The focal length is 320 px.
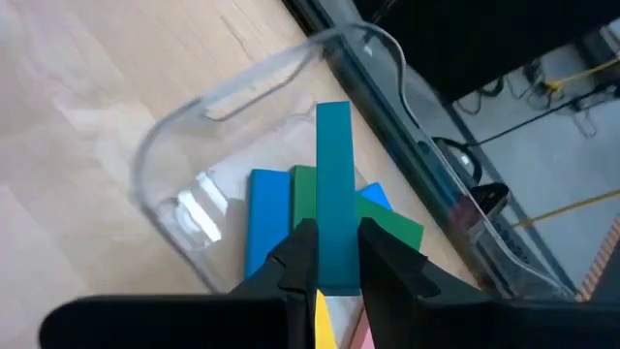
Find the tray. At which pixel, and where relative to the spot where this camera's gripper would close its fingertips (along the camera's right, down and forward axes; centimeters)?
(170, 154), offset (-11.4, -3.4, 11.9)

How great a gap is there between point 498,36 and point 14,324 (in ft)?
4.651

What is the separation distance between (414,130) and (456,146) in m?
0.986

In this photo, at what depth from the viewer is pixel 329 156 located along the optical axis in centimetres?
11.4

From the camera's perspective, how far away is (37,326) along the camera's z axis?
180mm

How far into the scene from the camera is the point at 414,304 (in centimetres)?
6.0

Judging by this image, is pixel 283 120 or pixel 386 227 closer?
pixel 386 227

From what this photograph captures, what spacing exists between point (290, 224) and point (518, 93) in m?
2.020

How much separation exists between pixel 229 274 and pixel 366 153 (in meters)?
0.159

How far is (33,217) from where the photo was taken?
0.190m

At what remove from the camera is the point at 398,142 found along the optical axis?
0.953ft

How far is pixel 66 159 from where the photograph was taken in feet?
0.666

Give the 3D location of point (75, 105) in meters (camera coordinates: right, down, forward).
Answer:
(-0.162, -0.048, 0.212)

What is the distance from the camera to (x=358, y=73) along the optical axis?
11.32 inches

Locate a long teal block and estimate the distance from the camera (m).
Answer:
(333, 184), 0.109 m

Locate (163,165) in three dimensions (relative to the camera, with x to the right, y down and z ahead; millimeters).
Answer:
(-108, -7, 225)

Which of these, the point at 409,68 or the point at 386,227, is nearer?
the point at 386,227

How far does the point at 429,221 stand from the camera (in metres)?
0.304

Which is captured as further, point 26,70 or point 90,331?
point 26,70
